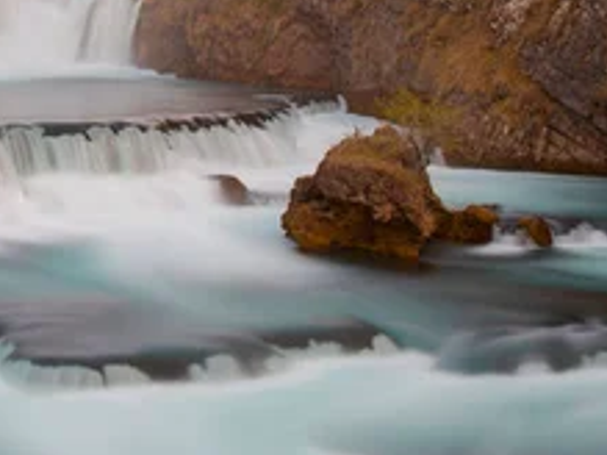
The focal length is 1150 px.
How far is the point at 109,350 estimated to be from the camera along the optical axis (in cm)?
1113

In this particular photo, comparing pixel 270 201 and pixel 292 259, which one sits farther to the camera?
pixel 270 201

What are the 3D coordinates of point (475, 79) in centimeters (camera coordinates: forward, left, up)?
(2232, -326, 285)

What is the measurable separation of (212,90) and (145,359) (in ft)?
56.2

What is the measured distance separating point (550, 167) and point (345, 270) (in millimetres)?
7759

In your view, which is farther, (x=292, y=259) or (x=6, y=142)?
(x=6, y=142)

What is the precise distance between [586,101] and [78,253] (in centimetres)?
996

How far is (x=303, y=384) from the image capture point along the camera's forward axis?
1100cm

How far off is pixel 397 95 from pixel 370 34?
320 centimetres

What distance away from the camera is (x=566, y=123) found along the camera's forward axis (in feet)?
69.0

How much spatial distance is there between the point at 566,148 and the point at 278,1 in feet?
36.1

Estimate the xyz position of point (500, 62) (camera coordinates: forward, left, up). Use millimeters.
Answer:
(21962, -3668, 3116)

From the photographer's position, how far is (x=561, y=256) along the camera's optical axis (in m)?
15.5

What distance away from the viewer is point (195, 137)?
64.8 ft

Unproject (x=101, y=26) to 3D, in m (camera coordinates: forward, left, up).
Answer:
(35.34, 6.33, 6.27)

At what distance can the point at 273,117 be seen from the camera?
71.0 ft

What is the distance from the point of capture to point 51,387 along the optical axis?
407 inches

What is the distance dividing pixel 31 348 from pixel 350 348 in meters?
3.16

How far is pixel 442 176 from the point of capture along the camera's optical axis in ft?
66.4

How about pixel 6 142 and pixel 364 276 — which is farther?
pixel 6 142

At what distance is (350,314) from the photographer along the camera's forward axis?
12754 mm
